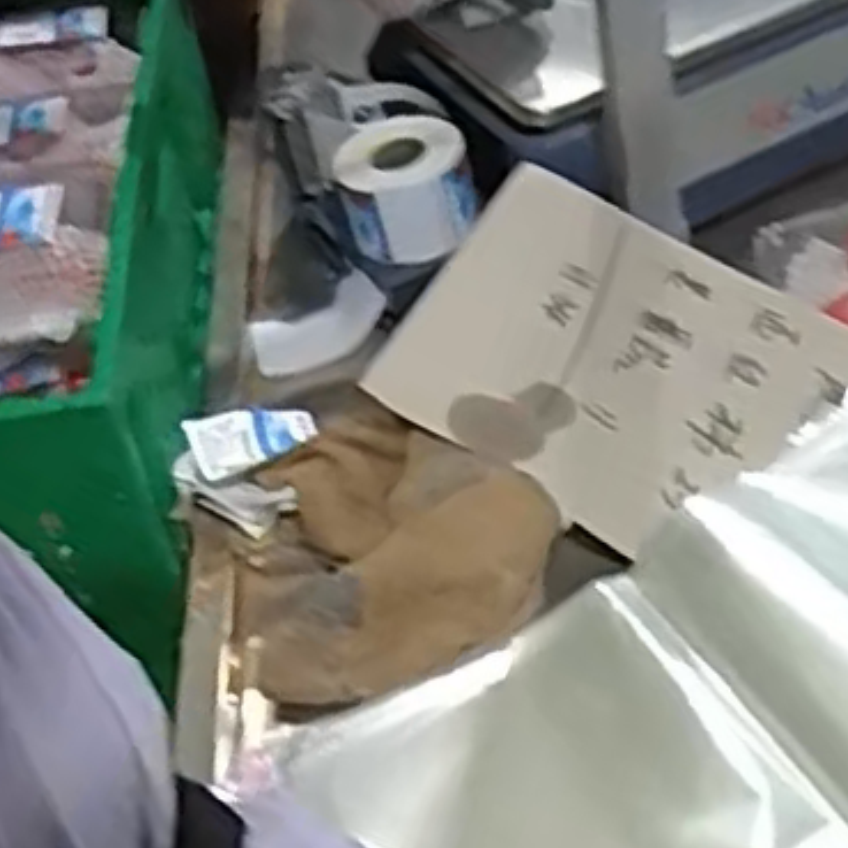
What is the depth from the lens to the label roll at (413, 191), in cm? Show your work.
Opposite edges: (407, 114), (407, 269)
True span across the line of sight ≈ 11.1 cm
Span in the image = 269 − 114 = 155 px
Focal length ≈ 1360 px
Depth = focal length × true span ÷ span in the image = 1360 × 11.1 ÷ 155 = 97.4 cm
